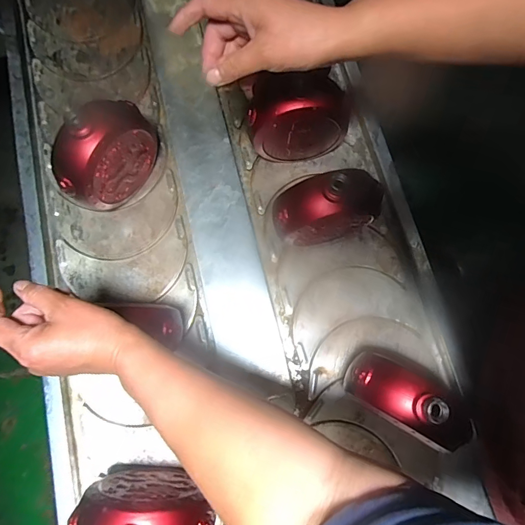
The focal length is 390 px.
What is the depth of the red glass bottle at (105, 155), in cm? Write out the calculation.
Edges: (105, 99), (105, 210)
True size: about 14.6 cm
Size in the image = 210 - 99 = 111 px
Depth = focal length * true size / size in the image = 390 * 14.6 / 111 = 51.3 cm
